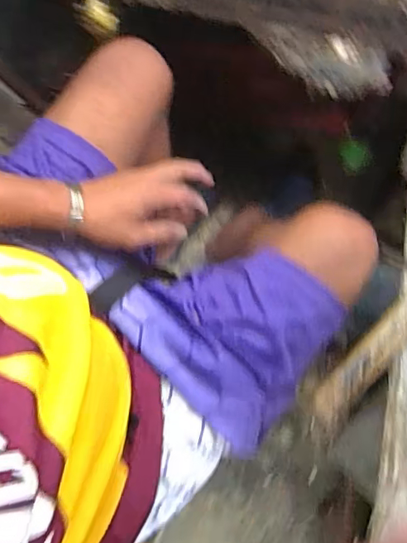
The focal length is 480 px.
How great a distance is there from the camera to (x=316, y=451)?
39.60 inches

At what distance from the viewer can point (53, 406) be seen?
35.5 centimetres

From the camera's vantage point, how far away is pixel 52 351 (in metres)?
0.38

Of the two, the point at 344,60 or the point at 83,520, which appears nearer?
the point at 83,520

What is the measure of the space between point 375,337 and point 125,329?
282 millimetres

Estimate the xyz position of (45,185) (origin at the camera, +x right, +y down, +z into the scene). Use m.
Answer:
(-0.163, -0.094, 0.513)

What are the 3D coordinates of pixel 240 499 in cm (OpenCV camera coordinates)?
(8.1, 43.3, 103.8)

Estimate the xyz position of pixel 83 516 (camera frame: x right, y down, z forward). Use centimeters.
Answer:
(-8.0, 16.4, 38.1)

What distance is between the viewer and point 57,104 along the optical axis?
1.938ft

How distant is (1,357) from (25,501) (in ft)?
0.29

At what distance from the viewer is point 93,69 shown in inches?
23.34

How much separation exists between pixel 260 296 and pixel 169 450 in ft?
0.59

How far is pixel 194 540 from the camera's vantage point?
1.03 m

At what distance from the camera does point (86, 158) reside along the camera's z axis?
1.911ft

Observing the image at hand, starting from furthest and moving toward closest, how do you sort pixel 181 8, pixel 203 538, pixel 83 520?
pixel 203 538 → pixel 181 8 → pixel 83 520

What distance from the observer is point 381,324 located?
1.871 feet

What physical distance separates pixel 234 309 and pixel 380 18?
0.38m

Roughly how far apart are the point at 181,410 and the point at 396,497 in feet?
0.83

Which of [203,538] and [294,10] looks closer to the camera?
[294,10]

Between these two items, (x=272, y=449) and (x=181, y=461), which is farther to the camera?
(x=272, y=449)

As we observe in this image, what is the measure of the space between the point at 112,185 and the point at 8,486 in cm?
32.4

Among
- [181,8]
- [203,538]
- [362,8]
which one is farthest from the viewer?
[203,538]

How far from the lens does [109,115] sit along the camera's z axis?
1.949 feet
